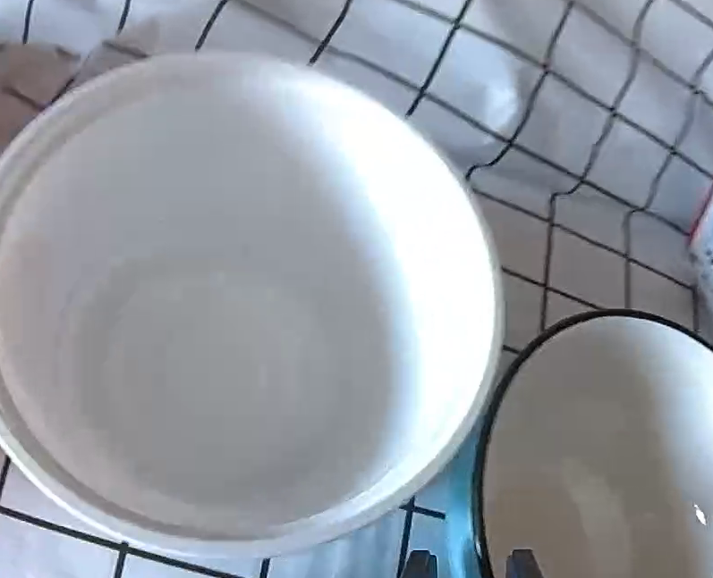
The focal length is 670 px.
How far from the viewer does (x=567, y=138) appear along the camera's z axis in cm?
30.8

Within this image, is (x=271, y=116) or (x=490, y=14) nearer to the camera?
(x=271, y=116)

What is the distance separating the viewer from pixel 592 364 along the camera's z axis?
0.688ft

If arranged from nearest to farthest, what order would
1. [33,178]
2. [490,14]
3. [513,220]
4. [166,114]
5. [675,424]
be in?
[33,178] < [166,114] < [675,424] < [490,14] < [513,220]

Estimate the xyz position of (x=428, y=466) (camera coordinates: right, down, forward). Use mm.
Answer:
(17, 44, 159)

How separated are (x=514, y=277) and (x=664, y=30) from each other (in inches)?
6.34

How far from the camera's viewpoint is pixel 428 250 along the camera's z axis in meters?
0.208

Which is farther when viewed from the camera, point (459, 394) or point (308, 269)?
point (308, 269)

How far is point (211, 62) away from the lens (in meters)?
0.198

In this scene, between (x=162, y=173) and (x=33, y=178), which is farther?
(x=162, y=173)

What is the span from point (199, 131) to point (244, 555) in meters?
0.130

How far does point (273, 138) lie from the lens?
0.213 meters

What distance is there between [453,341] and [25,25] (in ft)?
0.803

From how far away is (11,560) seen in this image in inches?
7.29

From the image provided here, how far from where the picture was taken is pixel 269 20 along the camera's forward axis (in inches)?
10.92

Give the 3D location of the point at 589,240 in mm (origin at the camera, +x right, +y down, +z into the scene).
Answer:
(119, -27, 330)

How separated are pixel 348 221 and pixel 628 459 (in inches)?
5.09

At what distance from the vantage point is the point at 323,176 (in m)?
0.219

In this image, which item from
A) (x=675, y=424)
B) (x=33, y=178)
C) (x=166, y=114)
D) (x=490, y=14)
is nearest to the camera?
(x=33, y=178)

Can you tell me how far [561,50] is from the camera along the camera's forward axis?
0.291 metres

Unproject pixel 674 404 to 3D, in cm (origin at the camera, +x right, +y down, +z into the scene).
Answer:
(11.5, 4.0, 22.1)

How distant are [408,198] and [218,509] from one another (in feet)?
0.393

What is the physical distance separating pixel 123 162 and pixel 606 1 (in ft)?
0.799
